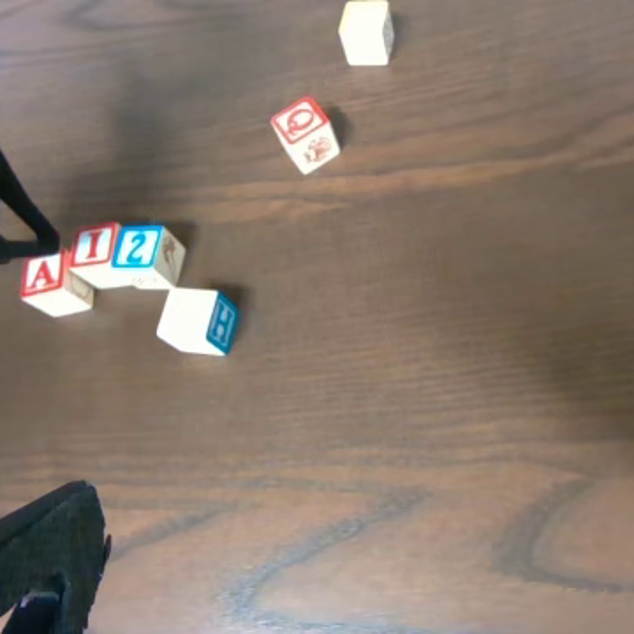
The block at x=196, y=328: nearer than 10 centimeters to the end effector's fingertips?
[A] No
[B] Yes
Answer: [A] No
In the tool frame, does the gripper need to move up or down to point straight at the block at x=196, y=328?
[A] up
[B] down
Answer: [B] down
